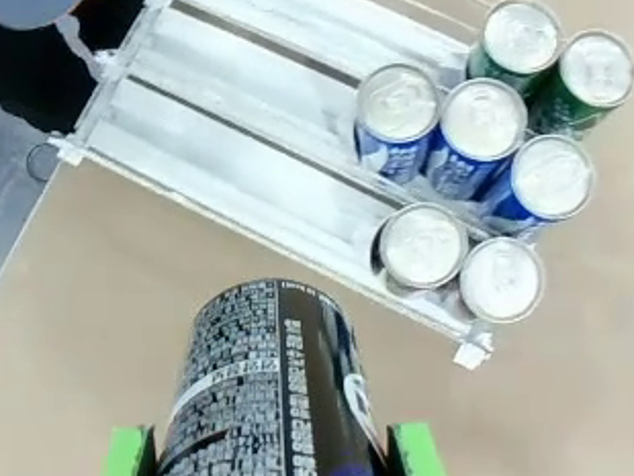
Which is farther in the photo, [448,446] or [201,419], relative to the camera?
[448,446]

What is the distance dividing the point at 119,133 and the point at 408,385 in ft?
1.012

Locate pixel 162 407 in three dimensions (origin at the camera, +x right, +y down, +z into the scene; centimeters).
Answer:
(-12.1, 13.5, 56.3)

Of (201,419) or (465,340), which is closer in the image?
(201,419)

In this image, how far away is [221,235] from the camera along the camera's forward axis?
0.576m

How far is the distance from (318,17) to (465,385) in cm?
31.9

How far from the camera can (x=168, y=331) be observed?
569mm

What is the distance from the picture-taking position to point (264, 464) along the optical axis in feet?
0.381

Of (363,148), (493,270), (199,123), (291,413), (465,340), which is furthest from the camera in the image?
(199,123)

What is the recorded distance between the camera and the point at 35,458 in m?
0.562

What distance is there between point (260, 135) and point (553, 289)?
0.261m

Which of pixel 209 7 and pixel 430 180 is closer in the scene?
pixel 430 180

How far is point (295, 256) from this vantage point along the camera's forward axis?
569 mm

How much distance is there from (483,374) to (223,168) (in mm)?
260

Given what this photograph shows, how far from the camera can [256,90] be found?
0.586 metres

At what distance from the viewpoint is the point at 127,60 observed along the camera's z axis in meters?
0.593

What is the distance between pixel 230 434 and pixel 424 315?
44.0 cm

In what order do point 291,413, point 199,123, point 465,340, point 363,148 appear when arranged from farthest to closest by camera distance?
point 199,123 > point 465,340 > point 363,148 > point 291,413

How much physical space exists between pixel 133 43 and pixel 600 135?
1.298ft

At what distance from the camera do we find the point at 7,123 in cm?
154.6

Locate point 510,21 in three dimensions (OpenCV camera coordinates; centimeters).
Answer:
(12.3, -13.6, 44.1)

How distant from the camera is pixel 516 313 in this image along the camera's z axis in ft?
1.426

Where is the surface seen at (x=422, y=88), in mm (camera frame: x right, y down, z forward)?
(65, -91, 441)
